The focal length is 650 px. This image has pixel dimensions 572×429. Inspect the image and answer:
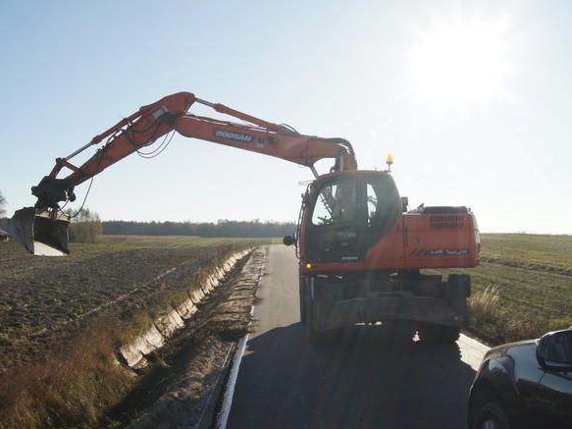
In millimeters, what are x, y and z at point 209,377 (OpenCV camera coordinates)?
(-1062, 2258, 8915)

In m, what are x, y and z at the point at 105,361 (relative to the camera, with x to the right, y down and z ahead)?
(-2.66, 2.17, 9.43)

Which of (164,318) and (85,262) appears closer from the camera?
(164,318)

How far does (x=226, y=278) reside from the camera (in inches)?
1202

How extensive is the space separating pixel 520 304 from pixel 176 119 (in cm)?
971

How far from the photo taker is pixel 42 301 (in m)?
17.5

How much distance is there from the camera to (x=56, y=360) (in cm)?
863

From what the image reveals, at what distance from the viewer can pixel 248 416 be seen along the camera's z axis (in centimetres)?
681

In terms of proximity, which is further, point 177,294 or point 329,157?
point 177,294

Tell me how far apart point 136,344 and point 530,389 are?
28.6ft

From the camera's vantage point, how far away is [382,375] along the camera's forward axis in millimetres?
8733

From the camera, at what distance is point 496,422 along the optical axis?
422 cm

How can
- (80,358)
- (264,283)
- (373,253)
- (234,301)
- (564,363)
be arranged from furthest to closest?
1. (264,283)
2. (234,301)
3. (373,253)
4. (80,358)
5. (564,363)

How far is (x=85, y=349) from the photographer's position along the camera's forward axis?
9.19 meters

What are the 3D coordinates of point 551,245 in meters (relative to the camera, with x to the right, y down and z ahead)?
(20.94, 2.48, 51.46)

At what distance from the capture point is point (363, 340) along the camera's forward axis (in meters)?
11.8

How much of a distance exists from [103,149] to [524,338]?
30.3 feet

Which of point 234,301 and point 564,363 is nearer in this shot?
point 564,363

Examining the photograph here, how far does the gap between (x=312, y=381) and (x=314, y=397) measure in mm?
849

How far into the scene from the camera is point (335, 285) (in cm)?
1079

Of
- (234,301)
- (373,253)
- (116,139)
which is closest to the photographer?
(373,253)

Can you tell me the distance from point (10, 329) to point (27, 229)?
2.45m

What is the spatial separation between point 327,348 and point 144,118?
6562 millimetres
